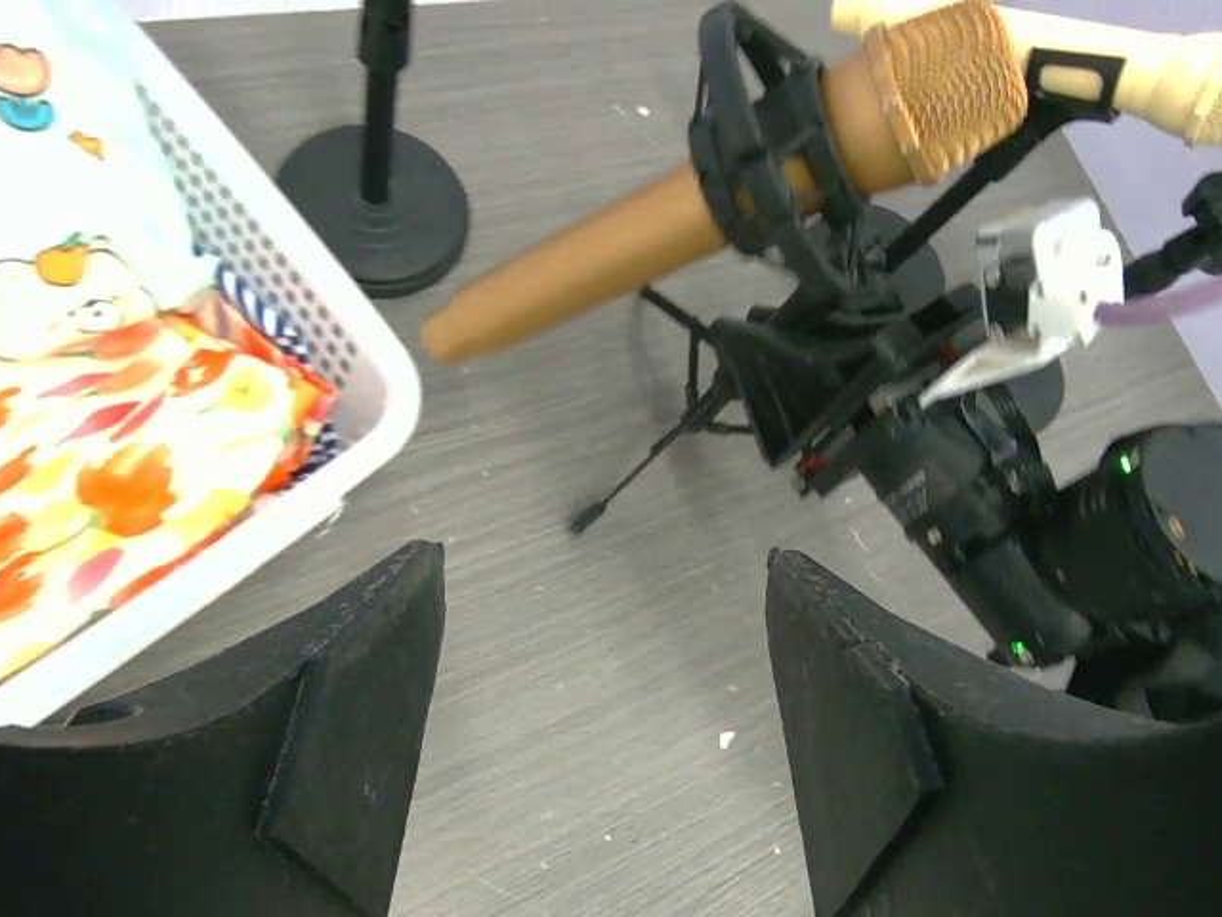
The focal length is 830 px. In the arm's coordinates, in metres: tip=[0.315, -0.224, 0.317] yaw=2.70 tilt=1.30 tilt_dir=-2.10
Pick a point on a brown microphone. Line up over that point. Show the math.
Brown microphone: at (923, 94)
Spot straight below the gripper: (432, 726)
Offset right in the image ~ 0.094 m
Offset up in the image ~ 0.146 m
Image right, in the arm's axes = (cos(yaw), sin(yaw)) = (cos(2.70), sin(2.70)) = (-0.904, 0.427)
Image up, in the arm's axes = (-sin(yaw), cos(yaw)) = (-0.427, -0.904)
Move = offset right * image right + offset up * image up = 0.094 * (-0.904, 0.427) + 0.146 * (-0.427, -0.904) = (-0.147, -0.092) m
New position = tip + move = (0.315, -0.224) + (-0.147, -0.092) = (0.168, -0.316) m
Length of the move = sqrt((-0.147)**2 + (-0.092)**2) = 0.173 m
Lined up already (within 0.02 m)? 0.173 >= 0.02, so no
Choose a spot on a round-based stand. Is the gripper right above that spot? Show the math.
Round-based stand: at (394, 239)
Spot straight below the gripper: (432, 726)
Offset right in the image ~ -0.048 m
Offset up in the image ~ 0.261 m
Image right, in the arm's axes = (cos(yaw), sin(yaw)) = (cos(2.70), sin(2.70)) = (-0.904, 0.427)
Image up, in the arm's axes = (-sin(yaw), cos(yaw)) = (-0.427, -0.904)
Move = offset right * image right + offset up * image up = -0.048 * (-0.904, 0.427) + 0.261 * (-0.427, -0.904) = (-0.068, -0.256) m
New position = tip + move = (0.315, -0.224) + (-0.068, -0.256) = (0.247, -0.480) m
Length of the move = sqrt((-0.068)**2 + (-0.256)**2) = 0.265 m
Lined up (within 0.02 m)? 0.265 >= 0.02, so no
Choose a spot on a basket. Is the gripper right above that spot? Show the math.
Basket: at (254, 230)
Spot straight below the gripper: (432, 726)
Offset right in the image ~ -0.107 m
Offset up in the image ~ 0.201 m
Image right, in the arm's axes = (cos(yaw), sin(yaw)) = (cos(2.70), sin(2.70)) = (-0.904, 0.427)
Image up, in the arm's axes = (-sin(yaw), cos(yaw)) = (-0.427, -0.904)
Move = offset right * image right + offset up * image up = -0.107 * (-0.904, 0.427) + 0.201 * (-0.427, -0.904) = (0.011, -0.227) m
New position = tip + move = (0.315, -0.224) + (0.011, -0.227) = (0.326, -0.451) m
Length of the move = sqrt(0.011**2 + (-0.227)**2) = 0.227 m
Lined up (within 0.02 m)? 0.227 >= 0.02, so no
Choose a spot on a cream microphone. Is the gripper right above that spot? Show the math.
Cream microphone: at (1215, 85)
Spot straight below the gripper: (432, 726)
Offset right in the image ~ 0.293 m
Offset up in the image ~ 0.256 m
Image right, in the arm's axes = (cos(yaw), sin(yaw)) = (cos(2.70), sin(2.70)) = (-0.904, 0.427)
Image up, in the arm's axes = (-sin(yaw), cos(yaw)) = (-0.427, -0.904)
Move = offset right * image right + offset up * image up = 0.293 * (-0.904, 0.427) + 0.256 * (-0.427, -0.904) = (-0.374, -0.106) m
New position = tip + move = (0.315, -0.224) + (-0.374, -0.106) = (-0.059, -0.330) m
Length of the move = sqrt((-0.374)**2 + (-0.106)**2) = 0.389 m
Lined up (within 0.02 m)? 0.389 >= 0.02, so no
